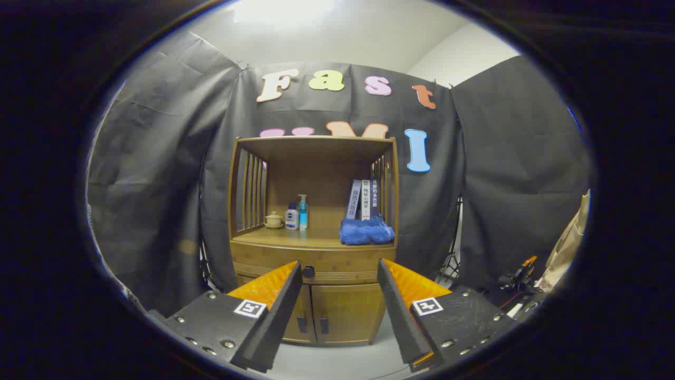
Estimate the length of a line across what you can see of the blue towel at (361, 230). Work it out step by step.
Actual size ≈ 17.1 cm
Edge pixels: (339, 231), (392, 229)
Size in pixels = √((392 - 339)² + (231 - 229)²) = 53 px
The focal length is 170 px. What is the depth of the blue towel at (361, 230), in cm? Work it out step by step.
Distance from the camera = focal length × actual size / size in pixels = 170 × 17.1 / 53 = 54.8 cm
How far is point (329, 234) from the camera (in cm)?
70.6
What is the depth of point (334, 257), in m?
0.50
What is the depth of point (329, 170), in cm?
89.7
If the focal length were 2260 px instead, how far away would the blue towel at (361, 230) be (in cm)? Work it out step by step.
Distance from the camera = focal length × actual size / size in pixels = 2260 × 17.1 / 53 = 729.2 cm
